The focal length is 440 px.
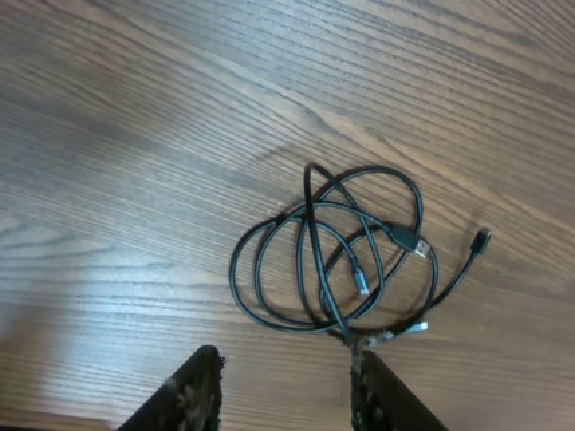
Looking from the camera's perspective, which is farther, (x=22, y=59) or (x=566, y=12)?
(x=566, y=12)

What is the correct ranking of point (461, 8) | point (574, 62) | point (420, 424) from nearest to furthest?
point (420, 424), point (461, 8), point (574, 62)

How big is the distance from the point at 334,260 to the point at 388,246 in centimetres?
5.4

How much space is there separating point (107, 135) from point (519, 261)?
0.409 m

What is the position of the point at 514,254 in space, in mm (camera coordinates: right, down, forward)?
(234, 41, 445)

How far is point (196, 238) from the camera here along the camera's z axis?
1.164 ft

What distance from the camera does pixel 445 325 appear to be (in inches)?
18.32

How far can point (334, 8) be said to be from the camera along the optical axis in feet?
0.997

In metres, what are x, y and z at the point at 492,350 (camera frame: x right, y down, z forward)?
(0.238, 0.156, 0.501)

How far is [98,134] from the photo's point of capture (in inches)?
11.96

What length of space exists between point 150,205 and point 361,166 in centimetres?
17.1

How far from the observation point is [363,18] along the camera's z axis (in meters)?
0.311

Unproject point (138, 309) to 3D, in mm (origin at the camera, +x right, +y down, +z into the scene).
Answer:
(-126, 80, 370)

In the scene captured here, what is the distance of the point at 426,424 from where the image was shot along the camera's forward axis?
0.062 meters

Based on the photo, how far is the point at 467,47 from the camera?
0.339m

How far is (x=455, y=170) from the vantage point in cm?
38.4

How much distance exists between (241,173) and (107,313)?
16.5 centimetres

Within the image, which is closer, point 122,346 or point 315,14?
point 315,14

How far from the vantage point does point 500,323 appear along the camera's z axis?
485 millimetres

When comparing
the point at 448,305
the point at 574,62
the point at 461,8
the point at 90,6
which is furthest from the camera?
the point at 448,305

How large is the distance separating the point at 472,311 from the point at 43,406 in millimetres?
431

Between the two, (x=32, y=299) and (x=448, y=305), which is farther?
(x=448, y=305)

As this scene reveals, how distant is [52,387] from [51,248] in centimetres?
14.1
